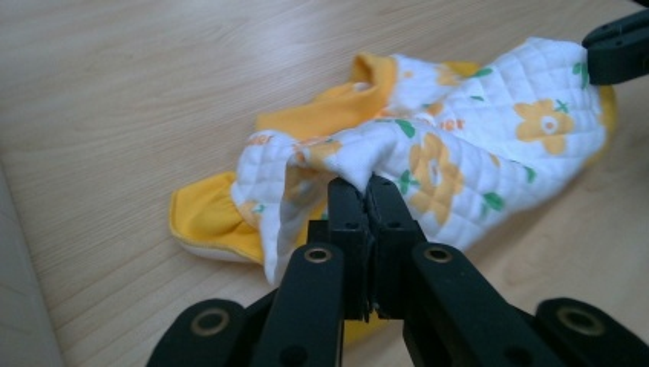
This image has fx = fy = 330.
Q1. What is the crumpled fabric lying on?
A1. A light wood-grain surface

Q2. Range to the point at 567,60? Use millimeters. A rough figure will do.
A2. 171 mm

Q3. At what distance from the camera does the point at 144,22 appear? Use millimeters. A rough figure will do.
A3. 268 mm

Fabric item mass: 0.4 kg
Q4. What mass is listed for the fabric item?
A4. 0.4 kg

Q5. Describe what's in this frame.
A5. A black gripper is pinching a crumpled white quilted cloth item with yellow trim and a floral print on a light wood-grain surface, with part of another black gripper at the right edge.

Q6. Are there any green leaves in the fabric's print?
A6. Yes, there are.

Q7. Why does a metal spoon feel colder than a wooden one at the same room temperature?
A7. Metal conducts heat away from your hand faster than wood does.

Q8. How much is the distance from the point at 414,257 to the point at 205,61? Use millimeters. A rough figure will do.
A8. 235 mm

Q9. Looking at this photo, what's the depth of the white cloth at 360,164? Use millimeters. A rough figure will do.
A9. 108 mm

